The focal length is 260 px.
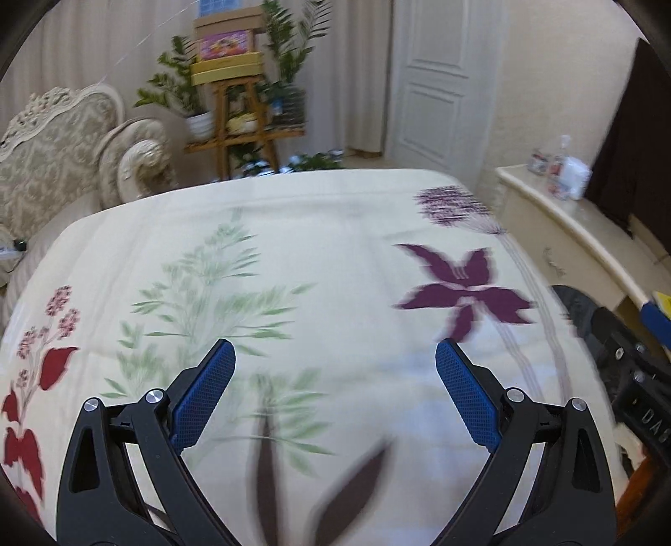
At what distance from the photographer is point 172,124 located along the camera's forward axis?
859 millimetres

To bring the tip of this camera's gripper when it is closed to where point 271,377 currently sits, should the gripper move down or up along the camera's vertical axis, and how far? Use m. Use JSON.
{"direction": "down", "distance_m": 0.036}

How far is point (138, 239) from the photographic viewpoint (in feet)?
0.862

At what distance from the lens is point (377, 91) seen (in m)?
1.640

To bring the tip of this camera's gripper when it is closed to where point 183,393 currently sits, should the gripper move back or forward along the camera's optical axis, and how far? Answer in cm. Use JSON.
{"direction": "back", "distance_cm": 6.1}

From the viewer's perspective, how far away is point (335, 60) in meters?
1.388

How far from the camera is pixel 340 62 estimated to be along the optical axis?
141.0cm

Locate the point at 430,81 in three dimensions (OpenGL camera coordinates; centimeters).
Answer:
(63.2, 127.8, -131.3)

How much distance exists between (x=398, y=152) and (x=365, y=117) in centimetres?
38.9

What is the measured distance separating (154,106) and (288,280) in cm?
115.5

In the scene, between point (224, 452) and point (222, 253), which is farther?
point (222, 253)

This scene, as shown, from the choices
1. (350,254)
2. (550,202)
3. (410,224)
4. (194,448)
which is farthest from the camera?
(550,202)

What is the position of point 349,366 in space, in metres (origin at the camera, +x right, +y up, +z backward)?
(0.008, -0.064, -0.167)

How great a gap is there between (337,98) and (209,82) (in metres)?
1.145

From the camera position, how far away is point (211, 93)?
849 millimetres

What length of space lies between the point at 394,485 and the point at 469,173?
1719 millimetres

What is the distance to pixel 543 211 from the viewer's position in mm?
660

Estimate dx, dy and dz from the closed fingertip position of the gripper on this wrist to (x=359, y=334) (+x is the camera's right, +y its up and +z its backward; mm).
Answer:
(17, -11, -55)

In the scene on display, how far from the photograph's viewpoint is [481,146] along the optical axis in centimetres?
124.9

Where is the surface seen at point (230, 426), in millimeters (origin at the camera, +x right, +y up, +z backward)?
(-67, -98, -132)

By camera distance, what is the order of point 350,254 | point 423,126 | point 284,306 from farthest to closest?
point 423,126
point 350,254
point 284,306

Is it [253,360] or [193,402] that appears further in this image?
[253,360]

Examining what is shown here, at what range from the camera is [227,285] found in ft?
0.707

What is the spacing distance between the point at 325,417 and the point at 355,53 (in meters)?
2.092

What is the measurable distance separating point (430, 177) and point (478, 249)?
17.7cm

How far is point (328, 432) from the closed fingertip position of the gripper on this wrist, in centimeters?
6.3

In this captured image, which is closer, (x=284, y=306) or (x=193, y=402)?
(x=193, y=402)
